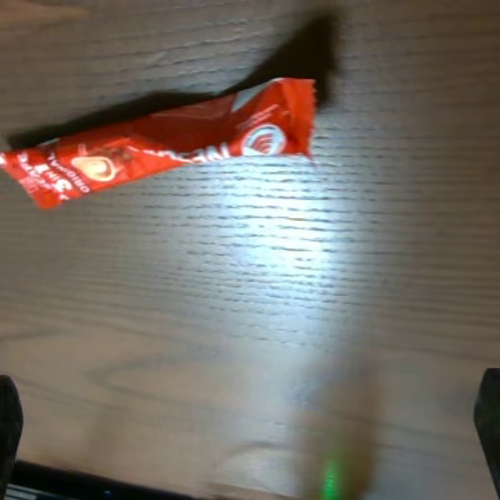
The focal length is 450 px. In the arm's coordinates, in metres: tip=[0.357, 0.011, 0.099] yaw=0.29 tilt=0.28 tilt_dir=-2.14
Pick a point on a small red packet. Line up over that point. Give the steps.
Small red packet: pixel (252, 122)
Where the gripper would land: (300, 179)
Error right in the picture: about -0.014 m
Error up in the picture: about 0.032 m
Picture right, in the arm's axes = (cos(yaw), sin(yaw)) = (cos(0.29), sin(0.29)) = (0.958, 0.286)
Picture up, in the arm's axes = (-sin(yaw), cos(yaw)) = (-0.286, 0.958)
Move = error right * picture right + error up * picture up = -0.014 * (0.958, 0.286) + 0.032 * (-0.286, 0.958) = (-0.023, 0.027) m
Target = tip + move = (0.357, 0.011) + (-0.023, 0.027) = (0.334, 0.038) m
Length of the move = sqrt((-0.023)^2 + 0.027^2) = 0.035 m
Lined up before moving (within 0.02 m)? 0.035 >= 0.02, so no
